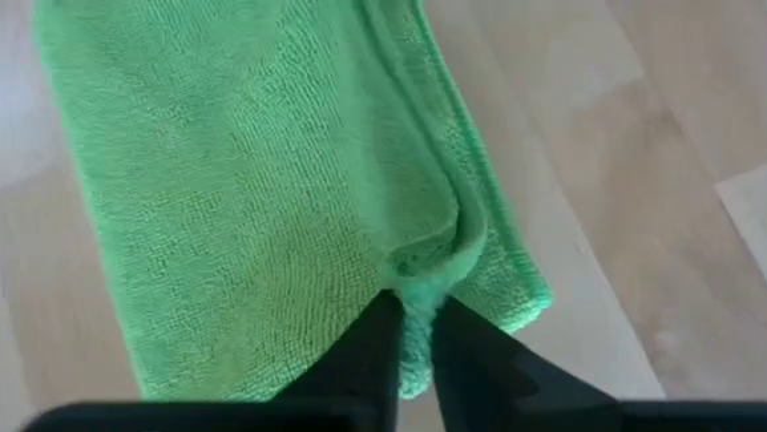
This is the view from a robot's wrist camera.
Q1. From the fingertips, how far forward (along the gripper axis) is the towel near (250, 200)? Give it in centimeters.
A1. Approximately 6.6 cm.

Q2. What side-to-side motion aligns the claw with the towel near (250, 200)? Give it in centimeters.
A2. From here, 6.1 cm to the left.

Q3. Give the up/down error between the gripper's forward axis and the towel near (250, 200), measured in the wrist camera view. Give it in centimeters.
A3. 1.1 cm up.

